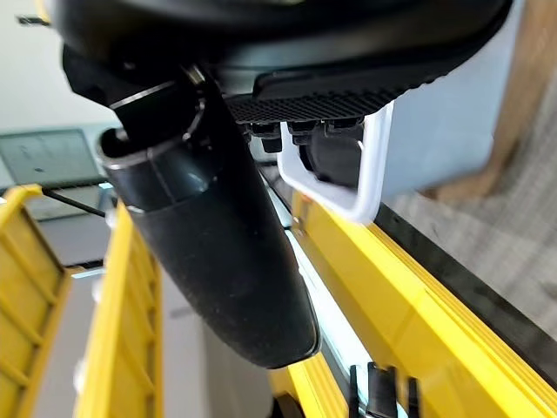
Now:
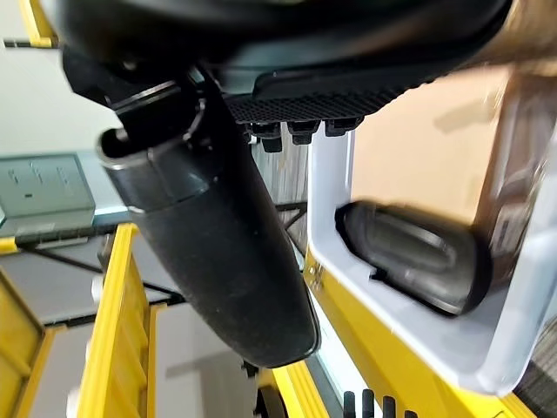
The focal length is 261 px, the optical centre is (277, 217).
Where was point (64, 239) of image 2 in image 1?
[80, 187]
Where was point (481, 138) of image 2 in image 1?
hidden
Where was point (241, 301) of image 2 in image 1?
on the gripper
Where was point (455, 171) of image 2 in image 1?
hidden
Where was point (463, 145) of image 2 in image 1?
hidden
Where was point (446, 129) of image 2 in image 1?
hidden
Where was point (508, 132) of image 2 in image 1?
hidden
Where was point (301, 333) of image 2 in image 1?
on the gripper
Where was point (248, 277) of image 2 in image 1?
on the gripper
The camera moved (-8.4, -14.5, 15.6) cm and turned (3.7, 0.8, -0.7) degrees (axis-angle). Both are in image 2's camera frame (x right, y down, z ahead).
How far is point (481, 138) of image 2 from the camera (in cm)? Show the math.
Match in image 1: hidden, so can't triangulate
Depth by eye ≈ 32.0 cm
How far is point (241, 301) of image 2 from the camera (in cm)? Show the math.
Match in image 1: it moves with the camera, so can't triangulate
Depth by eye ≈ 7.9 cm
